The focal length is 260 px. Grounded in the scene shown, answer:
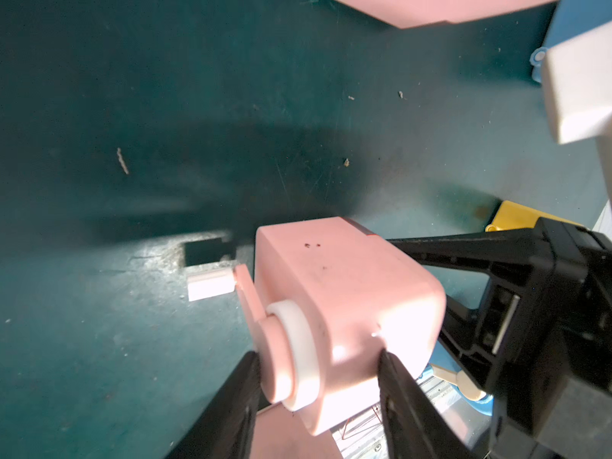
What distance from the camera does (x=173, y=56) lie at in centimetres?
9.3

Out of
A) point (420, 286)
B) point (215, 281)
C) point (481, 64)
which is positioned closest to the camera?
point (420, 286)

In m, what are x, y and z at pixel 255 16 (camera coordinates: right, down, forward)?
(-0.019, -0.077, 0.099)

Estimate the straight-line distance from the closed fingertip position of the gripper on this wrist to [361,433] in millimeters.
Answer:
271

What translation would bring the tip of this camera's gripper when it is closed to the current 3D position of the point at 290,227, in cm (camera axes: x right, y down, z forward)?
(-1.3, -5.0, 3.1)

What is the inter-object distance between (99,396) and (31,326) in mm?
48

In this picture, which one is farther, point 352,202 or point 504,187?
point 504,187

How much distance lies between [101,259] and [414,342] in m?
0.13

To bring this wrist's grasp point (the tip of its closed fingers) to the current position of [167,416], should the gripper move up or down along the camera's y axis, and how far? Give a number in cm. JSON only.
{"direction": "down", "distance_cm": 5.2}

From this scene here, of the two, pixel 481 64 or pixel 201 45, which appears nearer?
pixel 201 45

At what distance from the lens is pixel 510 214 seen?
0.776ft

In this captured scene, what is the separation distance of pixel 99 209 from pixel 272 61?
8.7cm

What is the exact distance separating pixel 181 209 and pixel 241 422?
0.08 m

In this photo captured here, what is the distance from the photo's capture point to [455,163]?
19.0cm

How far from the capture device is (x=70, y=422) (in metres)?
0.13

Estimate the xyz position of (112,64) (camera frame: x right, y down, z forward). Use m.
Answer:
(-0.063, -0.051, 0.087)

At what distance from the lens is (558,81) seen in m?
0.09

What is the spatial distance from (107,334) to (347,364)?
10.8 centimetres

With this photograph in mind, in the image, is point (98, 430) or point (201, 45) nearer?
point (201, 45)

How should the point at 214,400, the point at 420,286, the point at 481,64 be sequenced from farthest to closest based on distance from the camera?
the point at 481,64
the point at 420,286
the point at 214,400

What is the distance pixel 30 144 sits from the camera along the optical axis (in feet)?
0.28

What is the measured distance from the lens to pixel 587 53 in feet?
0.28

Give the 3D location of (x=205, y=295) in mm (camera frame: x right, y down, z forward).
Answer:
(-43, 27, 114)

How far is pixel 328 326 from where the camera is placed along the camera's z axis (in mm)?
80

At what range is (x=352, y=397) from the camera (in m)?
0.09

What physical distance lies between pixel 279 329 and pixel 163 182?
0.07 m

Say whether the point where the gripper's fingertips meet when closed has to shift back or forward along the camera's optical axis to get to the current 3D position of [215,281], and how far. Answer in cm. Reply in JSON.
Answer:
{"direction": "forward", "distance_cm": 1.9}
